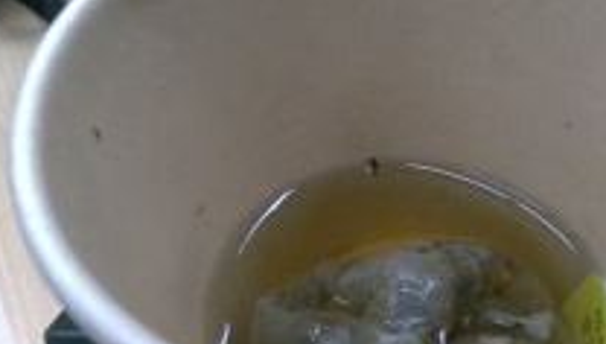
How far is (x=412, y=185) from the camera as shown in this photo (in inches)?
5.10

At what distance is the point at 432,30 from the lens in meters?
0.10

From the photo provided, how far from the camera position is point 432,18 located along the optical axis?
103 mm

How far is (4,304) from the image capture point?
0.30 meters

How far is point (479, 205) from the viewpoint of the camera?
0.413 feet

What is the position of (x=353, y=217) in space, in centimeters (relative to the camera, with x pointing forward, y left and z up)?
(12.9, -1.1, -0.9)

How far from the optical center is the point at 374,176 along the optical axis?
5.12 inches

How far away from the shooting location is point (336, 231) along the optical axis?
12.9 cm

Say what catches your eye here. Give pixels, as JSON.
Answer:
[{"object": "used teabag", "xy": [409, 325]}]

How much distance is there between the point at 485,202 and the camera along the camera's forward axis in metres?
0.12

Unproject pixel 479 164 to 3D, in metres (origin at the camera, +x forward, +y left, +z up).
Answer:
(0.124, -0.035, 0.001)
